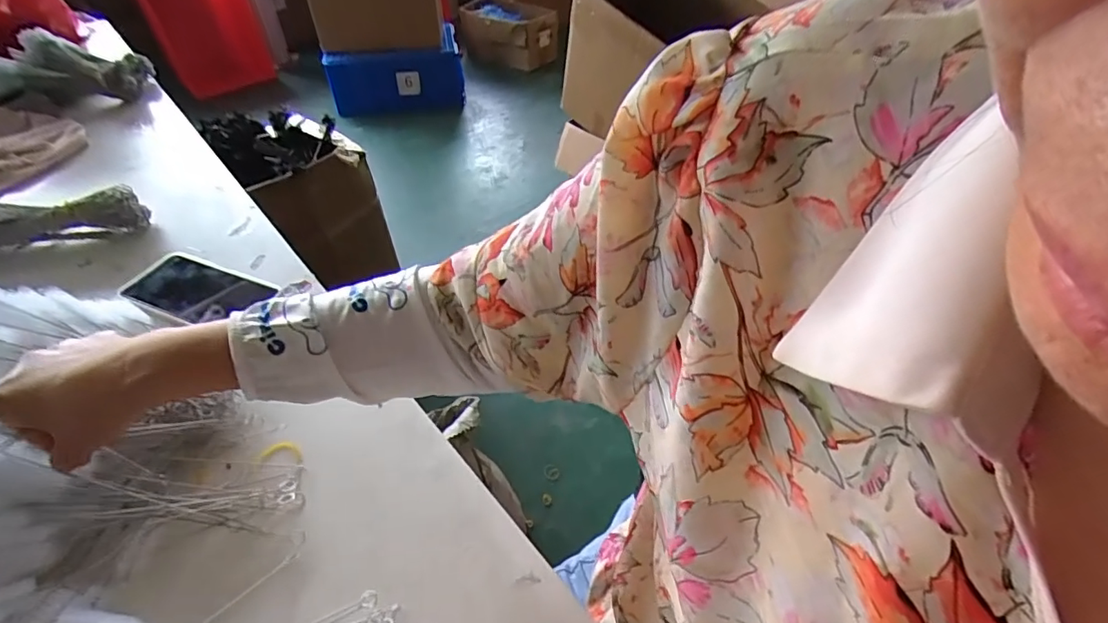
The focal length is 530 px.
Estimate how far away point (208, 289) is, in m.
0.56
